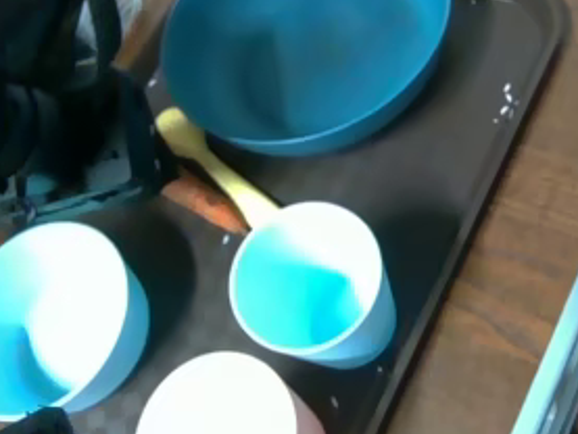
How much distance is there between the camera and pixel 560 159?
39.9 cm

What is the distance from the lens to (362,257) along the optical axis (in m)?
0.350

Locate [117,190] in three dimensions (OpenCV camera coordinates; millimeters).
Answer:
(-86, -14, 368)

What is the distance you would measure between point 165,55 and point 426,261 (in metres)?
0.230

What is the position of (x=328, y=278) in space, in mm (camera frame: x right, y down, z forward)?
(24, 35, 387)

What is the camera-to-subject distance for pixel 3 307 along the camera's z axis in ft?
1.537

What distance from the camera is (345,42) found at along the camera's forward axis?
0.489 m

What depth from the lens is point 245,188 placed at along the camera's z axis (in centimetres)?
46.6

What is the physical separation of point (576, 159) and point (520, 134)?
4.0 centimetres

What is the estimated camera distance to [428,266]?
39.9cm

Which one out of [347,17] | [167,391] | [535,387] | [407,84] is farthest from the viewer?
[347,17]

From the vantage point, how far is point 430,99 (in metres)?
0.448

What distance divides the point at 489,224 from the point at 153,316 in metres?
0.221

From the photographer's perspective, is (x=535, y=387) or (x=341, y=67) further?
(x=341, y=67)

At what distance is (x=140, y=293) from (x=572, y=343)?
0.878 feet

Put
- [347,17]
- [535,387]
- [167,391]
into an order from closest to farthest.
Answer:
1. [535,387]
2. [167,391]
3. [347,17]

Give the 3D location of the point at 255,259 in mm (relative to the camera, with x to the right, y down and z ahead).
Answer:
(-15, 22, 352)

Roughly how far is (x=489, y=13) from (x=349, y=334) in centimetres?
27.2

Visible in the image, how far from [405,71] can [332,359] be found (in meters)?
0.208

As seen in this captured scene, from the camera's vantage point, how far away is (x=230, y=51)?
0.510m

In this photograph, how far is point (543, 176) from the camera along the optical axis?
398 millimetres

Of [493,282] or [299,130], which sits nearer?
[493,282]

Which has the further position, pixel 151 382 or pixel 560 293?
pixel 151 382
